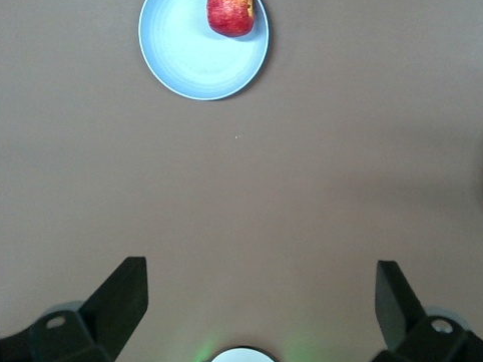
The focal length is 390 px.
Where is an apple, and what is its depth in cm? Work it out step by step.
Pixel: (228, 8)
Edge pixels: (206, 9), (253, 9)
Size in pixels = 253 - 206 = 47 px
True size ≈ 6.4 cm
Distance = focal length × true size / size in pixels = 390 × 6.4 / 47 = 53.1 cm
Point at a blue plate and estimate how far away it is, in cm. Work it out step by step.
Pixel: (199, 63)
Edge pixels: (138, 32), (268, 32)
Size in pixels = 268 - 138 = 130 px
True size ≈ 19.8 cm
Distance = focal length × true size / size in pixels = 390 × 19.8 / 130 = 59.4 cm
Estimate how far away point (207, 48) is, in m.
0.604
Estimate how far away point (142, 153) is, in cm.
64.9
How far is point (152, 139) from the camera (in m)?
0.644
